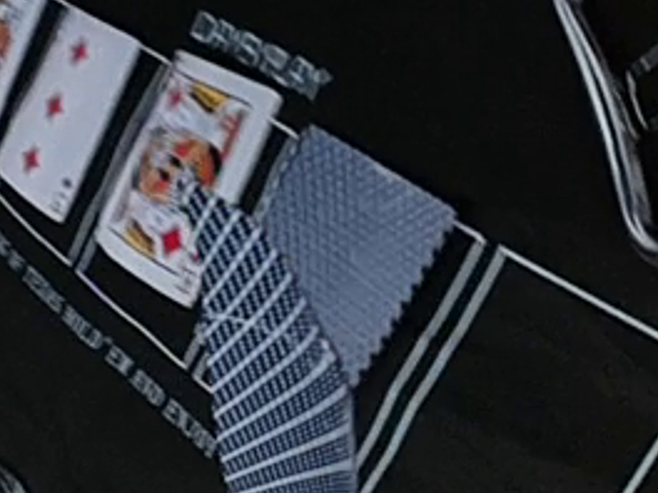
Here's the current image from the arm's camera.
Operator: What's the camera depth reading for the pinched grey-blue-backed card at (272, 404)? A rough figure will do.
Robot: By my estimate, the pinched grey-blue-backed card at (272, 404) is 121 millimeters from the camera.
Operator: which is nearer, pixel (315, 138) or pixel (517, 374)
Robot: From the camera's viewpoint, the closer of pixel (315, 138) and pixel (517, 374) is pixel (517, 374).
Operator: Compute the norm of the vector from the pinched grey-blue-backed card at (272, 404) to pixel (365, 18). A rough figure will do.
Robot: As the crow flies, the pinched grey-blue-backed card at (272, 404) to pixel (365, 18) is 195 millimeters.
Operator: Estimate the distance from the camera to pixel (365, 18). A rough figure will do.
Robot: Pixel (365, 18) sits 286 millimeters from the camera.
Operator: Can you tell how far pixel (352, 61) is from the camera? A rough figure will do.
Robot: From where the picture was taken, pixel (352, 61) is about 286 millimeters away.
